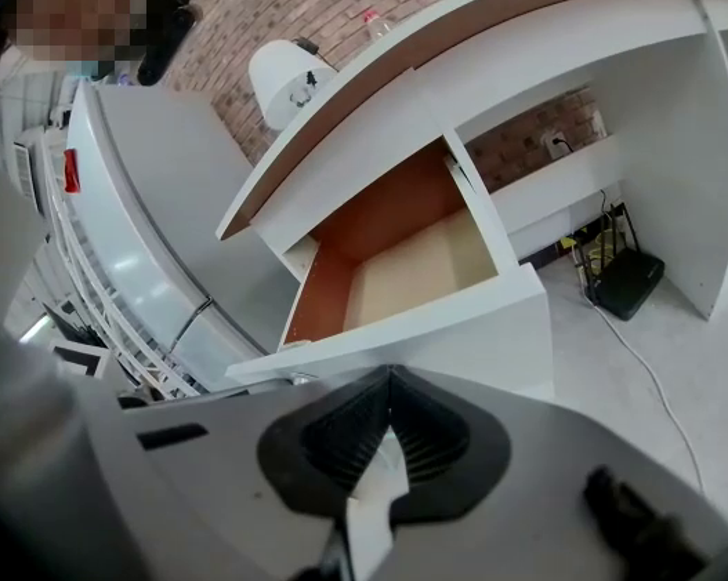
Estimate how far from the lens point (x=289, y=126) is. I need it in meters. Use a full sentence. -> Along the camera's viewing axis, point (x=289, y=126) is 0.160 m out.
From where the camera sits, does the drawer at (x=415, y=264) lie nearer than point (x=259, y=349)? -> Yes.
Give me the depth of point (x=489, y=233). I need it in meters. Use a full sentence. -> The range from the camera to point (x=489, y=233) is 0.143 m.
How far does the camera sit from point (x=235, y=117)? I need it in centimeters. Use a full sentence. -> The estimated depth of point (x=235, y=117) from the camera is 69.8 cm.
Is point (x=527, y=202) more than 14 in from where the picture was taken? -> Yes.
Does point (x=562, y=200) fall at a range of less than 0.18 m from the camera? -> No.
